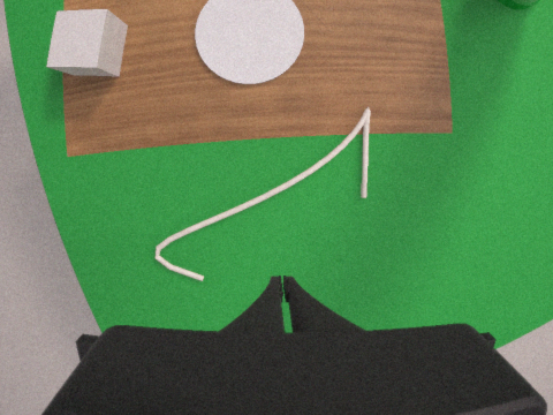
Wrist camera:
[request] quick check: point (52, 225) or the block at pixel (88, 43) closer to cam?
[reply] That's the block at pixel (88, 43).
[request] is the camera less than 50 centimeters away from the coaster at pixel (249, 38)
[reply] yep
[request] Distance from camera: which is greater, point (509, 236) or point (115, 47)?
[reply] Farther: point (509, 236)
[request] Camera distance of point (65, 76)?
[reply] Around 30.7 centimeters.
